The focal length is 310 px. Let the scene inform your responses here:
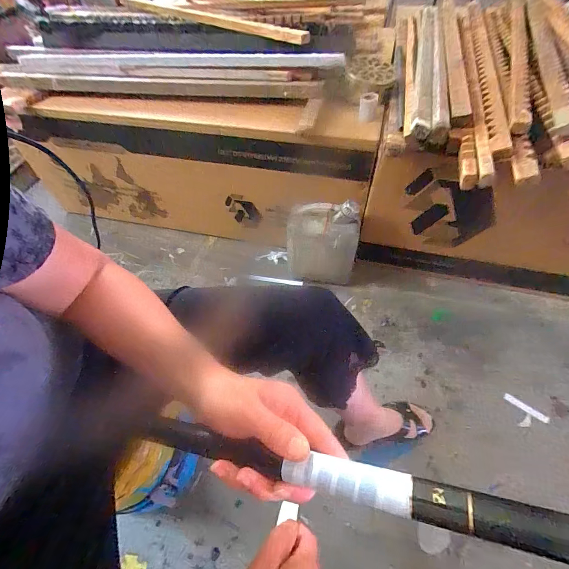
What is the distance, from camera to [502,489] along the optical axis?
65.6 cm

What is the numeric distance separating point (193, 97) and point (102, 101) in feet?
0.880

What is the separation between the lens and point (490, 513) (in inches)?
6.48

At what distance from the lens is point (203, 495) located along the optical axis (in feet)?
2.276

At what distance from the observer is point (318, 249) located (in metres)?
0.897

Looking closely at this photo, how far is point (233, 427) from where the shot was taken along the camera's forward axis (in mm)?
233

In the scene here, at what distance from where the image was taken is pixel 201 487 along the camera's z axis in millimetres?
703

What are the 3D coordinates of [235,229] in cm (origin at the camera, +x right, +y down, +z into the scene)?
(-17.3, -19.7, 109.3)

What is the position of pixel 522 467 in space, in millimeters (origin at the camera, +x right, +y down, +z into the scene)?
(534, 410, 686)

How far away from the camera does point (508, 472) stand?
68.1 cm

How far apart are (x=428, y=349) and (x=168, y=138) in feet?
3.105

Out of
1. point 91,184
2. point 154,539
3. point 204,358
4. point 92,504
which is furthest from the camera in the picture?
point 91,184

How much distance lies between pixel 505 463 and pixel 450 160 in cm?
69.2

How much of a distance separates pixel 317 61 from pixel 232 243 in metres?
0.600

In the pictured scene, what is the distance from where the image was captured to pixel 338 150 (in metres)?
0.775

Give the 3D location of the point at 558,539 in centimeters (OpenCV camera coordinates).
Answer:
(13.6, 12.6, 15.2)

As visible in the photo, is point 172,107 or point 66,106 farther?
point 66,106

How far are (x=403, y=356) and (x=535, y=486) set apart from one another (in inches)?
14.59

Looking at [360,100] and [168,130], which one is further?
[168,130]

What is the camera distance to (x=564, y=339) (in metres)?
0.860

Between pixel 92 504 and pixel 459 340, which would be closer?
pixel 92 504

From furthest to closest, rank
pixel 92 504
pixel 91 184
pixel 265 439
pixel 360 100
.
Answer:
pixel 91 184 → pixel 360 100 → pixel 92 504 → pixel 265 439

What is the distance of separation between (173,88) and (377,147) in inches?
23.47
